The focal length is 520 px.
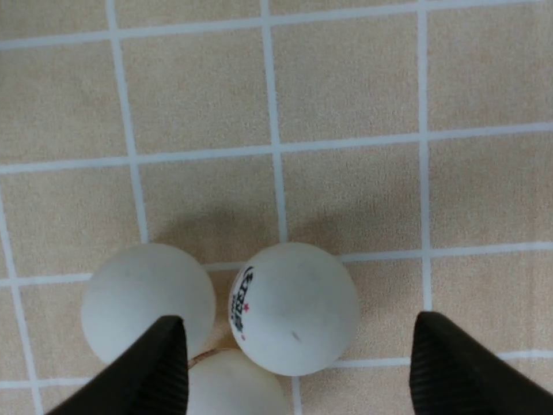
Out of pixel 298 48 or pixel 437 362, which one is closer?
pixel 437 362

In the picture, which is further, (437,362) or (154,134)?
(154,134)

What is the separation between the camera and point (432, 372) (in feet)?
0.333

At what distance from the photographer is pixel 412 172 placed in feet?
0.556

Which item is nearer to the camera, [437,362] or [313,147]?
[437,362]

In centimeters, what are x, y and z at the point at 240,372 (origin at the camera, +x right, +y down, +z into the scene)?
(-1.1, 5.0, 15.7)

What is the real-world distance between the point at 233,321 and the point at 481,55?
0.111 m

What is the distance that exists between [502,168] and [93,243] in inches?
5.39

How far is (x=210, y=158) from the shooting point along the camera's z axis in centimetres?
17.1

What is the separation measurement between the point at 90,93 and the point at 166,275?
65 mm

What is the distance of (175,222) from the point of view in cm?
17.5

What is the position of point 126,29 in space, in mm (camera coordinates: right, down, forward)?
(-47, -55, 164)

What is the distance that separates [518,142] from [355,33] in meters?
0.062

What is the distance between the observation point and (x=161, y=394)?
0.320 ft

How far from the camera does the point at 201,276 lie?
15.8 centimetres

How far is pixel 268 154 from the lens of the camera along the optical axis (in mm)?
170

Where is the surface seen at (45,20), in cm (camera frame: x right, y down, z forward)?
(-7.2, -5.8, 16.4)

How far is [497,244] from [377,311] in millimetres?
46

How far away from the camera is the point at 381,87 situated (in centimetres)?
16.5

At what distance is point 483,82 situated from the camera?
0.164 metres

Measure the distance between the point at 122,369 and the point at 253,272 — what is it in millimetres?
63
